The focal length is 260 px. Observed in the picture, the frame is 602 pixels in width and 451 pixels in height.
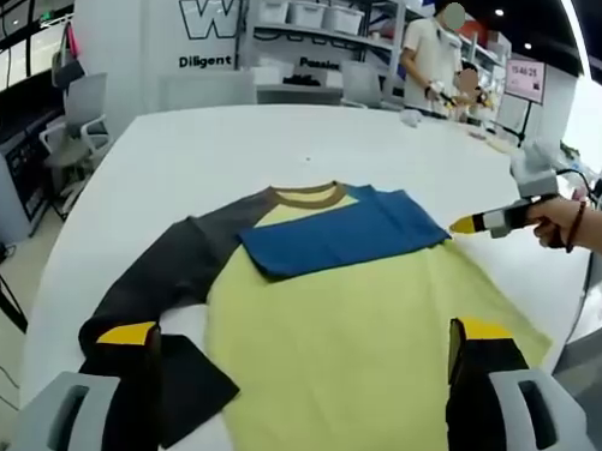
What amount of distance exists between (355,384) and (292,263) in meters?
0.149

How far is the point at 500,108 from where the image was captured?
2.963 meters

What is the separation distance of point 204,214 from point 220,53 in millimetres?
2442

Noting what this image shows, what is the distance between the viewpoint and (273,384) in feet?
0.576

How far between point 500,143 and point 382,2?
6.798 feet

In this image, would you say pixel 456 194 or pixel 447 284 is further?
pixel 456 194

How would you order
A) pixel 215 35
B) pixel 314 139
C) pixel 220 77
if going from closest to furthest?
pixel 314 139, pixel 220 77, pixel 215 35

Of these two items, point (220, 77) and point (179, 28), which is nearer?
point (220, 77)

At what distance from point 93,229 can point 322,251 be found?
333mm

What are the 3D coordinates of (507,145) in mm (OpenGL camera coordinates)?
(1351, 493, -1190)

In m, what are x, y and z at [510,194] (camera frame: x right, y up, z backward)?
(0.609, 0.078, -0.552)

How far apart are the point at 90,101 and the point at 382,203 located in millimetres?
2070

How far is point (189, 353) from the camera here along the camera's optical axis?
7.16 inches

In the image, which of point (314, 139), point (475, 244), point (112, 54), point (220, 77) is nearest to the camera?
point (475, 244)

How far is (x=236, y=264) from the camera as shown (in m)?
0.274

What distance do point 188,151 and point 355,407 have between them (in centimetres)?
55.8

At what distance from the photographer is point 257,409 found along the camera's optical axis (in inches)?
6.14

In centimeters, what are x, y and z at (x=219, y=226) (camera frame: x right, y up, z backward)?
(-10.6, -0.1, -31.9)

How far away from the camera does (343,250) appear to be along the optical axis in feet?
1.027

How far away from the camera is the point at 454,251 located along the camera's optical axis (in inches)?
12.95

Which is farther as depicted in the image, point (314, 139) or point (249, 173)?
point (314, 139)

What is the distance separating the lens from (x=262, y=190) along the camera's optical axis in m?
0.404

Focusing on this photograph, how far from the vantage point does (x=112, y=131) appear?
5.868 ft
